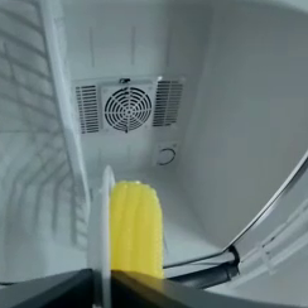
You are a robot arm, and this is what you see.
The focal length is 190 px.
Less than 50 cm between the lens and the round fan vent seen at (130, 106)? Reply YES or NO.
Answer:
YES.
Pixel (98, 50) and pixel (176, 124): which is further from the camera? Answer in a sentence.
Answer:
Pixel (176, 124), it's more distant.
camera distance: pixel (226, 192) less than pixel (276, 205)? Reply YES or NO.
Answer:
NO.
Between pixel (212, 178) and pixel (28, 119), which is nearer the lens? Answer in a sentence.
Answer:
It's pixel (28, 119).
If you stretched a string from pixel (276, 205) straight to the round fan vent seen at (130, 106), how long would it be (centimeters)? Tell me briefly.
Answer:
Straight line: 26.5 cm.
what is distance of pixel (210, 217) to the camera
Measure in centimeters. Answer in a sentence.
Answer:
It's roughly 35.3 cm from the lens.
